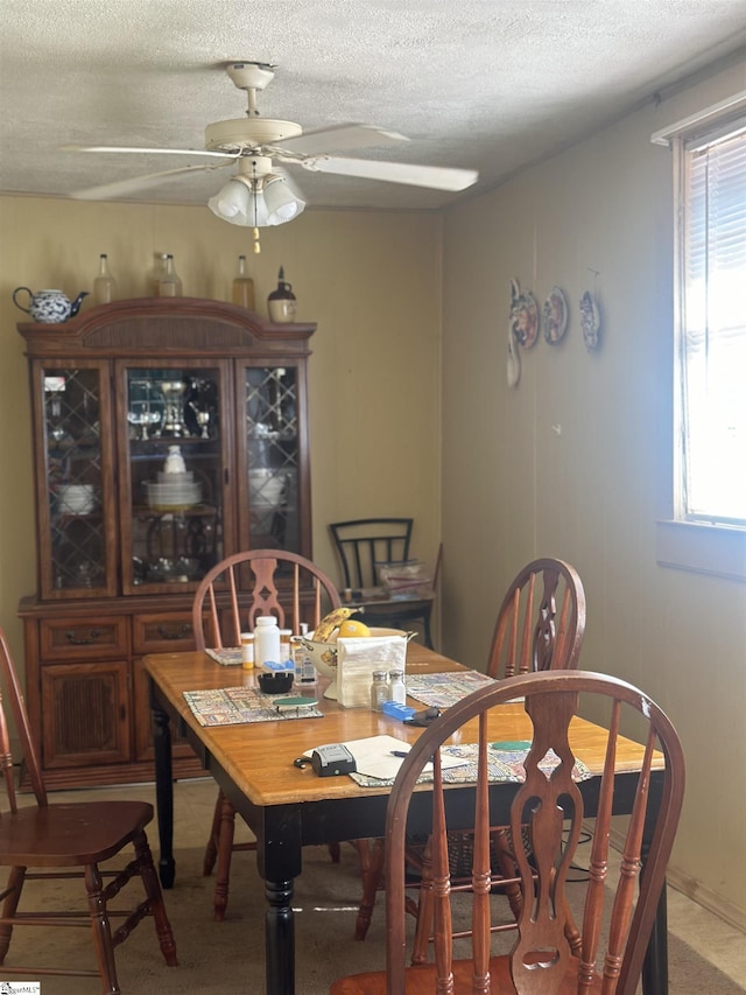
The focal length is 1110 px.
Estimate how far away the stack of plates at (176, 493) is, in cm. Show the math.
Opposite edges: (145, 490), (201, 491)
Physical span ≈ 24.1 cm
Span in the image = √((201 − 145)² + (491 − 490)²) = 56 px
Depth = focal length × physical span / span in the image = 1110 × 24.1 / 56 = 477.7 cm
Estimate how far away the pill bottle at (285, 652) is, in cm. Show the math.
Opposite edges: (284, 628), (285, 670)
Physical span ≈ 12.2 cm
Span in the image = √((285 − 284)² + (670 − 628)²) = 42 px
Depth = focal length × physical span / span in the image = 1110 × 12.2 / 42 = 322.4 cm
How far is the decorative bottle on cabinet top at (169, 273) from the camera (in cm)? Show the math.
Opposite edges: (169, 253), (169, 297)
Physical span ≈ 19.0 cm
Span in the image = 297 − 253 = 44 px
Depth = focal length × physical span / span in the image = 1110 × 19.0 / 44 = 479.3 cm
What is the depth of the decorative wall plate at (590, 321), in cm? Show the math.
Opposite edges: (588, 290), (593, 352)
Physical span ≈ 21.8 cm
Span in the image = √((593 − 588)² + (352 − 290)²) = 62 px
Depth = focal length × physical span / span in the image = 1110 × 21.8 / 62 = 390.3 cm
